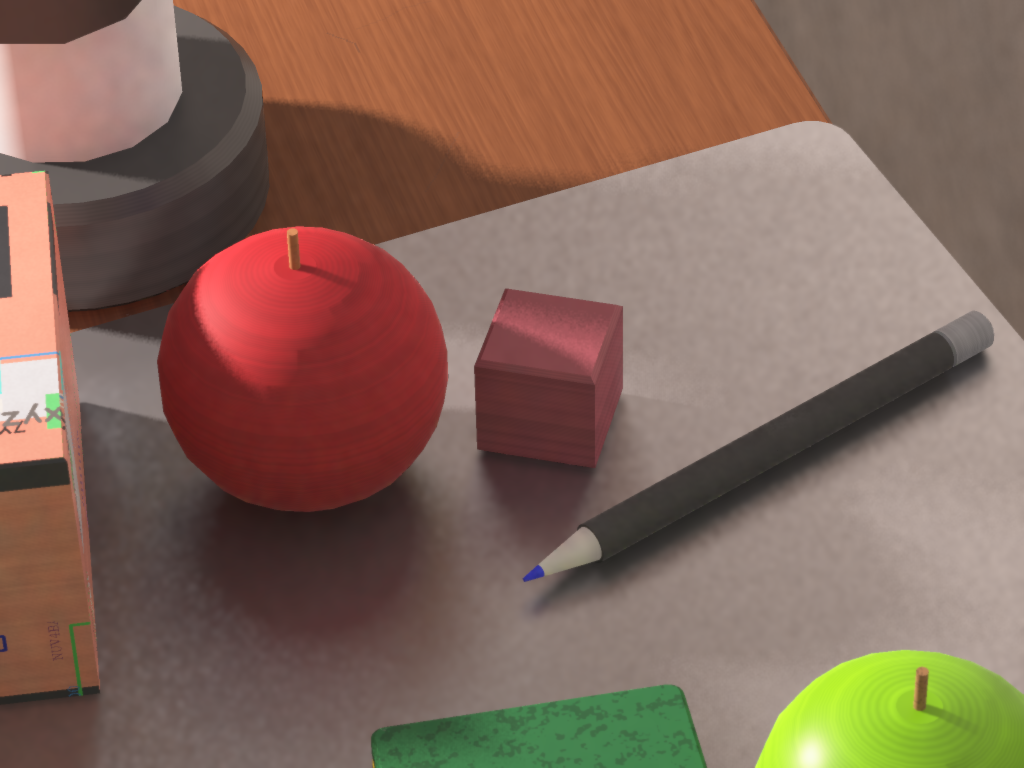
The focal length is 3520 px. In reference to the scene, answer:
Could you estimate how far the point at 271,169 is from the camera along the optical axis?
939 mm

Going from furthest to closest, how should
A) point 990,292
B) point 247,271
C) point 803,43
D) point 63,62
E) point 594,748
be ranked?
point 803,43, point 990,292, point 63,62, point 247,271, point 594,748

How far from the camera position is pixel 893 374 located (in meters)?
0.856

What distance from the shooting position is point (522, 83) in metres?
0.965

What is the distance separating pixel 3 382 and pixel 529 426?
0.138 meters

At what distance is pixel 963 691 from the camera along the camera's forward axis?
708 millimetres

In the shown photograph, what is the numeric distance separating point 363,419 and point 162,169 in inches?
4.60

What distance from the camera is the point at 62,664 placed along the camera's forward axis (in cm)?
78.5

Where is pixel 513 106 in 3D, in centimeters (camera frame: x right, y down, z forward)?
(0.0, -7.5, 95.8)

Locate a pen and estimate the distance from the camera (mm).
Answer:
(769, 444), 838 mm

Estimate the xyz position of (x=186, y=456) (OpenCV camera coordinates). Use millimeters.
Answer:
(-76, 17, 823)

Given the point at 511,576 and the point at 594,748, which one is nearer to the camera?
the point at 594,748

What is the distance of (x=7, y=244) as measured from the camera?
0.799 meters

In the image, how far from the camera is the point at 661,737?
2.430 ft

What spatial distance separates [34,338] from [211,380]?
4.6 centimetres

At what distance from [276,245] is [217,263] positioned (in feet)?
0.048

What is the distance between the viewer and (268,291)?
2.631ft
